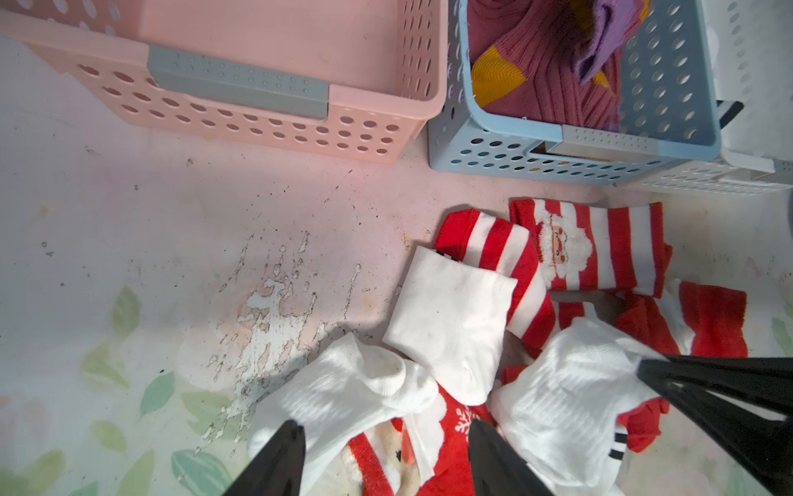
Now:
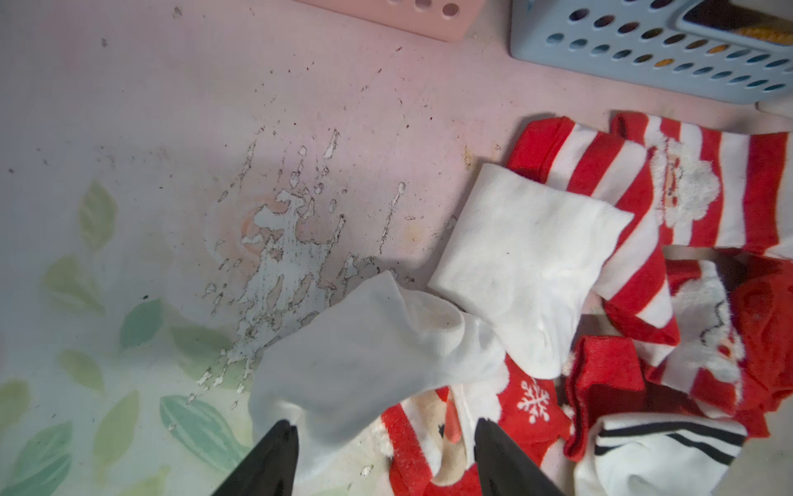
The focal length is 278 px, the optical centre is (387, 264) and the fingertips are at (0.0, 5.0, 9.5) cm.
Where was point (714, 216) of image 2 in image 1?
[593, 267]
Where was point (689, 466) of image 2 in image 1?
[592, 459]
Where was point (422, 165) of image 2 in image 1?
[372, 250]
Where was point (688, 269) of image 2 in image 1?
[575, 310]
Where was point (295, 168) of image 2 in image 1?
[277, 261]
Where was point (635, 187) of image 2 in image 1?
[525, 256]
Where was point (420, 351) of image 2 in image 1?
[374, 393]
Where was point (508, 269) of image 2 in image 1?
[439, 324]
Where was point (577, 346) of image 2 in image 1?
[500, 375]
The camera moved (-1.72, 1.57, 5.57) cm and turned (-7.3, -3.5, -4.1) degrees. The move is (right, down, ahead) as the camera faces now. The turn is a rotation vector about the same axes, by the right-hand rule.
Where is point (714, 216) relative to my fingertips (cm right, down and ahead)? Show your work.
In image 1: (593, 267)
Lens distortion: small
Without the rotation = (593, 267) rotated by (7.3, 3.5, 4.1) degrees = (622, 247)
Disparity in x = 622 - 714 = -92 px
Pixels from centre = 622 - 387 = 235 px
Depth = (focal length * move right - pixels from centre * move ahead) / disparity = (278 * (-1.72) - 235 * 5.57) / (-92) = (-478.16 - 1308.95) / (-92) = -1787.11 / (-92) = 19.4 cm
Right of the camera ~ 22.9 cm
Down from the camera ~ -3.2 cm
From the fingertips = (right, down, depth) - fingertips = (22.9, -3.2, 19.4) - (0.0, 5.0, 9.5) = (22.9, -8.2, 9.9) cm
Is that point where the fingertips would close? no
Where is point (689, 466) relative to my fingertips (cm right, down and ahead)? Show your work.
In image 1: (592, 459)
Lens distortion: small
Without the rotation = (592, 459) rotated by (7.3, 3.5, 4.1) degrees = (588, 431)
Disparity in x = 588 - 689 = -101 px
Pixels from centre = 588 - 387 = 201 px
Depth = (focal length * move right - pixels from centre * move ahead) / disparity = (278 * (-1.72) - 201 * 5.57) / (-101) = (-478.16 - 1119.57) / (-101) = -1597.73 / (-101) = 15.8 cm
Right of the camera ~ 17.3 cm
Down from the camera ~ 10.7 cm
From the fingertips = (right, down, depth) - fingertips = (17.3, 10.7, 15.8) - (0.0, 5.0, 9.5) = (17.3, 5.7, 6.3) cm
Is that point where the fingertips would close? no
